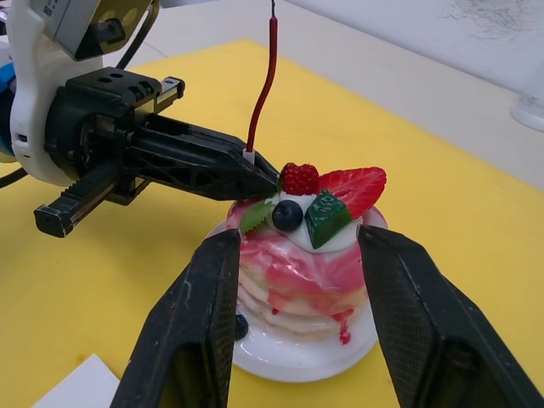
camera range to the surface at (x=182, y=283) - 7.0 cm
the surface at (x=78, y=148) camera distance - 15.1 cm
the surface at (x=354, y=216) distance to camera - 15.7 cm
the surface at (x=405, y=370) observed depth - 6.9 cm
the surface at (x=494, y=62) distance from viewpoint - 52.8 cm
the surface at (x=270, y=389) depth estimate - 17.4 cm
